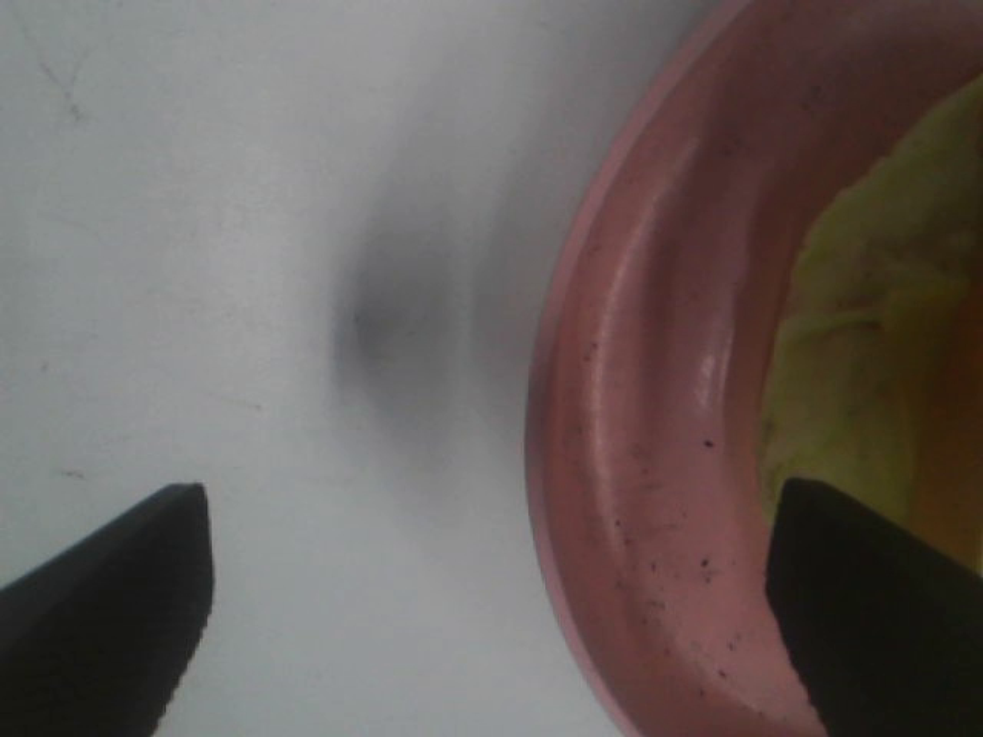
fingertip distance (the sandwich at (876,307)):
8.5 cm
Euclidean distance to the plate at (645,459) from fingertips:
5.1 cm
